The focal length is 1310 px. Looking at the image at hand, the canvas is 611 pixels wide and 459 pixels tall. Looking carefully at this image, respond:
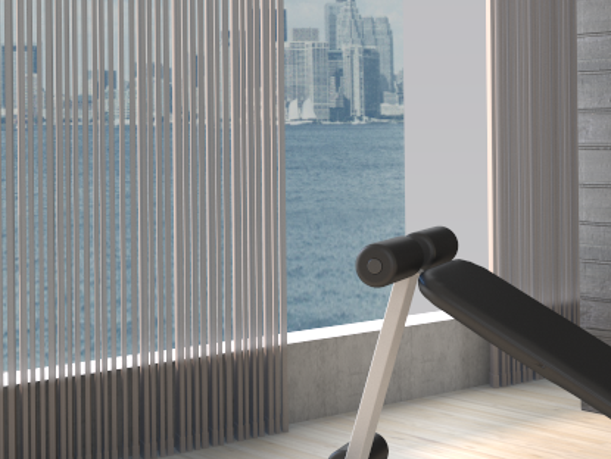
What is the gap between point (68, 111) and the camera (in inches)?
146

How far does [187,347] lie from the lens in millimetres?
3986

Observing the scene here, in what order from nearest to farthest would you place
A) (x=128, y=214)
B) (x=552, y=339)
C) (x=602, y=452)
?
(x=552, y=339) < (x=602, y=452) < (x=128, y=214)

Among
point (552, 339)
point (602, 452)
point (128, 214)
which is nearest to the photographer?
point (552, 339)

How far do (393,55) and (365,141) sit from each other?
7.80 feet

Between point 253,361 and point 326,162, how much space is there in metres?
29.6

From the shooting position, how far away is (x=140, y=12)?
3819 millimetres

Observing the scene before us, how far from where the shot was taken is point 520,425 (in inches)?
165

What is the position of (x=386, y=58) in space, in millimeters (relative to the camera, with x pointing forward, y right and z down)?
(33674, 2096, -4450)

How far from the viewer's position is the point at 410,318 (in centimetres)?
479

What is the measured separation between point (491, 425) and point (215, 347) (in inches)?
36.2

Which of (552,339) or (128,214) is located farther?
(128,214)

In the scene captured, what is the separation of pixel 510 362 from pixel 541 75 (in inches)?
42.7

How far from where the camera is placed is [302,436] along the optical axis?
4158 mm

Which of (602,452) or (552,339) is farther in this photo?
(602,452)

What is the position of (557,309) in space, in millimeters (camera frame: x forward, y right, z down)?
(4968, 963, 308)

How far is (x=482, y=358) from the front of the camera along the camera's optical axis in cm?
485

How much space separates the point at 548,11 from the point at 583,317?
1234 mm

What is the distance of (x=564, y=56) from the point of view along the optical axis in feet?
16.2

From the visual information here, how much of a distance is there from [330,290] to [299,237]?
1588 millimetres

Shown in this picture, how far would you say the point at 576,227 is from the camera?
502cm

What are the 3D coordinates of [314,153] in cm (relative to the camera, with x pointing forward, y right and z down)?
(3363, 24, -195)

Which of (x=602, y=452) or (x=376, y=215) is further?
(x=376, y=215)
